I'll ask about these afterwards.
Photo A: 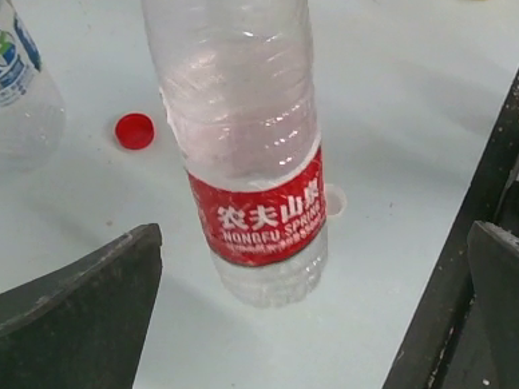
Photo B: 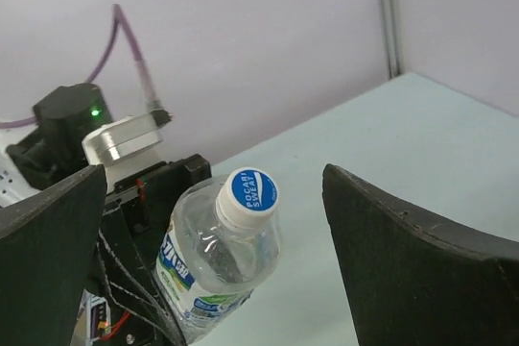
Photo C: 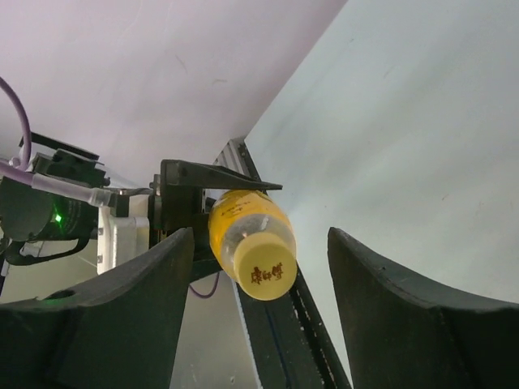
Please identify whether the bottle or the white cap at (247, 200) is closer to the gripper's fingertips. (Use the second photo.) the white cap
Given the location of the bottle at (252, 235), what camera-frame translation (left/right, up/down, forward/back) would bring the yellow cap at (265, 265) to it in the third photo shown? left by 0.7cm, up by 1.4cm, forward by 0.7cm
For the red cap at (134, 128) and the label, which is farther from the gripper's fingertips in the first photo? the red cap
